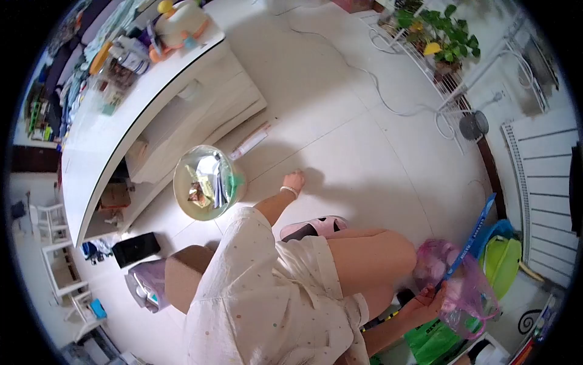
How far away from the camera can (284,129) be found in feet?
2.325

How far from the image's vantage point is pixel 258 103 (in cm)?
64.4

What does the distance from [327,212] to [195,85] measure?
2.048 feet

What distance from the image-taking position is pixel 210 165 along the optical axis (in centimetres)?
56.0

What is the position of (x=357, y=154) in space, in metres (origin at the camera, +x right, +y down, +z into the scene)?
(0.238, -0.136, 0.690)

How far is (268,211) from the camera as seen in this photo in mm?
488

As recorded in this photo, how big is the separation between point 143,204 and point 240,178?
548 mm

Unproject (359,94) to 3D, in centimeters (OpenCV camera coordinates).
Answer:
(26.4, -39.7, 67.5)

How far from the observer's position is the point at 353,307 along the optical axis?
1.531 ft

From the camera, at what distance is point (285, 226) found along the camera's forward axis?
2.363 feet

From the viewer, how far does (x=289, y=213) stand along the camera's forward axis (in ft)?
2.339

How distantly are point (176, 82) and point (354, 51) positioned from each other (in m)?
0.762

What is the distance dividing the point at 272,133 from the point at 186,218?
58.2 cm

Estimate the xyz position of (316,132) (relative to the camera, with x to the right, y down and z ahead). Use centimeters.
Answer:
(8.2, -22.1, 69.2)

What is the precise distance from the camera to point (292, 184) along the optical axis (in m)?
0.610

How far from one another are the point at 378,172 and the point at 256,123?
0.530 meters

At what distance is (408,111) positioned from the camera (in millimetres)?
658

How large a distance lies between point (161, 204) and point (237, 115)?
638 millimetres
